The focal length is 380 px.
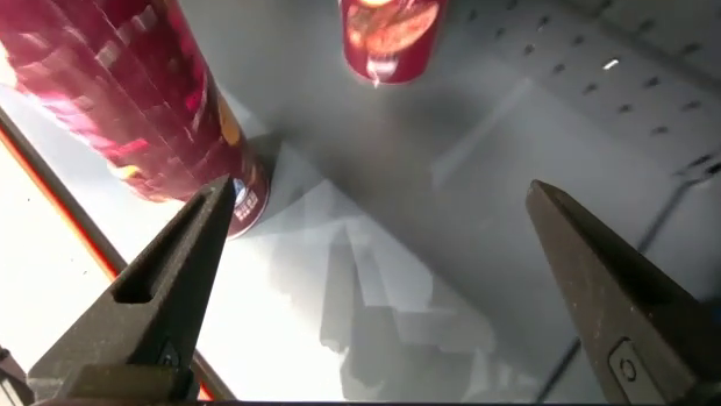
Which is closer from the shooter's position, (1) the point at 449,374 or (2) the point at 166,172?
(2) the point at 166,172

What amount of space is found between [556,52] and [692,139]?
10.1cm

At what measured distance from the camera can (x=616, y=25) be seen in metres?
0.23

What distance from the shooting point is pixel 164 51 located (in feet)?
0.40

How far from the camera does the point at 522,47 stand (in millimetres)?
284

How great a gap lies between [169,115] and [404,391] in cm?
17.7

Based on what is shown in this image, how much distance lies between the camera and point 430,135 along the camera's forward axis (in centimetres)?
28.3

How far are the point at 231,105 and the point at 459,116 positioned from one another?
0.17 meters

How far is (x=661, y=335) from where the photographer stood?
69 millimetres

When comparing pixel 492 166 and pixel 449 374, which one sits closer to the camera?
pixel 449 374

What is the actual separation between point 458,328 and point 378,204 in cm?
9.2

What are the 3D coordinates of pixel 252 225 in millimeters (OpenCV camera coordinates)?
(-69, 14, 246)

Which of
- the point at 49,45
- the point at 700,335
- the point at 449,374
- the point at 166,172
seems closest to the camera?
the point at 700,335

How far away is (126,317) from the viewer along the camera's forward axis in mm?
72

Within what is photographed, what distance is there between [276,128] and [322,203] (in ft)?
0.23

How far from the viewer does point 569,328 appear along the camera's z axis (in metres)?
0.23

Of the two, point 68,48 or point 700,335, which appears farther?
point 68,48

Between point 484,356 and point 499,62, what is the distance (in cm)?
22.7

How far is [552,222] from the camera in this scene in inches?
4.12

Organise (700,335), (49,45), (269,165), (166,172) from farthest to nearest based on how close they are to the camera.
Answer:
(269,165)
(166,172)
(49,45)
(700,335)

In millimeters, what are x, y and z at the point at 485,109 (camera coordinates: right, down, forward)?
(97, -72, 295)

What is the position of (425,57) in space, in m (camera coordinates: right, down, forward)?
(0.046, -0.105, 0.273)

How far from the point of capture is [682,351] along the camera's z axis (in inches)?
2.60
